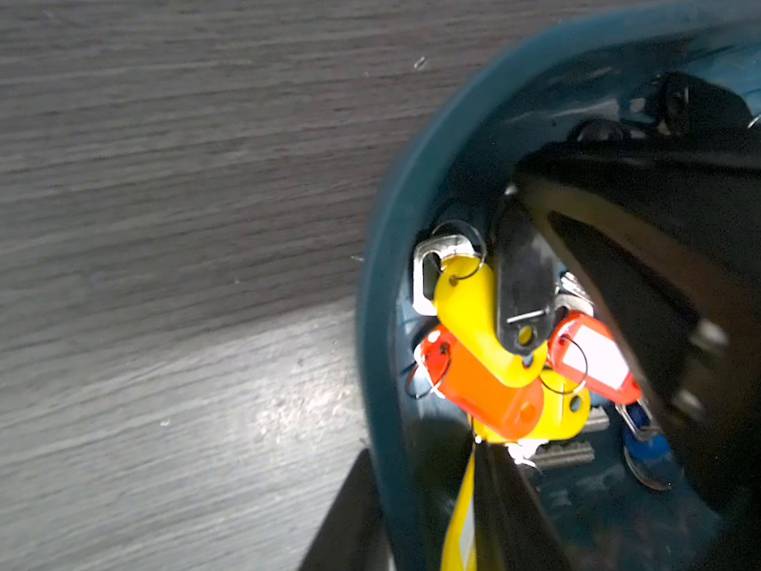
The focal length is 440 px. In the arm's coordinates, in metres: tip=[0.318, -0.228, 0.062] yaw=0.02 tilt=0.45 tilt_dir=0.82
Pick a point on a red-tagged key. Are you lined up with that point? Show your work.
Red-tagged key: at (582, 344)
Going straight down, the gripper lands at: (421, 477)
Offset right in the picture ≈ 0.055 m
Offset up in the picture ≈ 0.015 m
Picture right, in the arm's axes = (cos(yaw), sin(yaw)) = (cos(0.02), sin(0.02)) = (1.000, 0.020)
Picture up, in the arm's axes = (-sin(yaw), cos(yaw)) = (-0.020, 1.000)
Move = offset right * picture right + offset up * picture up = 0.055 * (1.000, 0.020) + 0.015 * (-0.020, 1.000) = (0.055, 0.016) m
Goal = tip + move = (0.318, -0.228) + (0.055, 0.016) = (0.373, -0.212) m
Length of the move = sqrt(0.055^2 + 0.016^2) = 0.057 m
Lined up (within 0.02 m)? 0.057 >= 0.02, so no
